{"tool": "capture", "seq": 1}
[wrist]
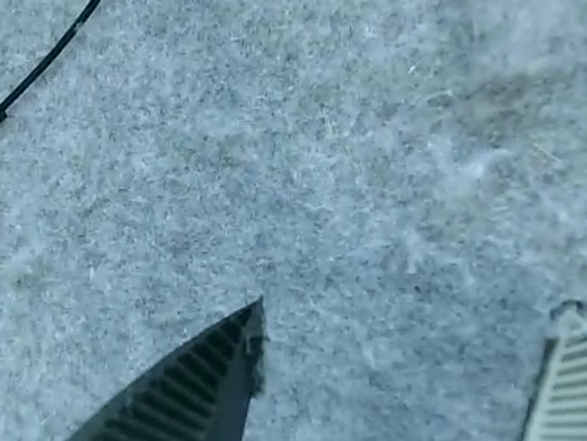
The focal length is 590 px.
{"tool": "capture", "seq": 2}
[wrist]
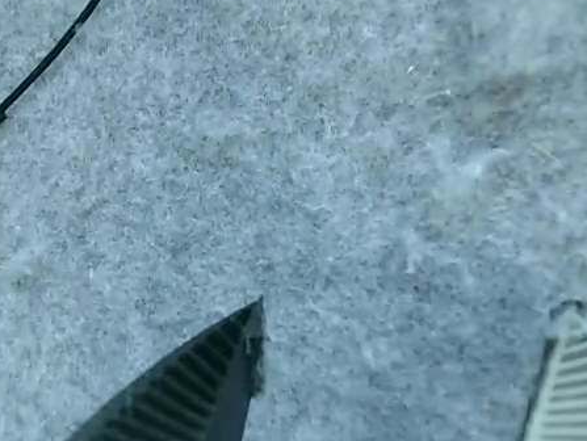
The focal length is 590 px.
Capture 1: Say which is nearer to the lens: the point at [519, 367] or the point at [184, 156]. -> the point at [519, 367]
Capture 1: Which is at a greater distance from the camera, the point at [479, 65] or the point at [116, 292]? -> the point at [116, 292]
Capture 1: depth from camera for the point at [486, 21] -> about 13.9 cm
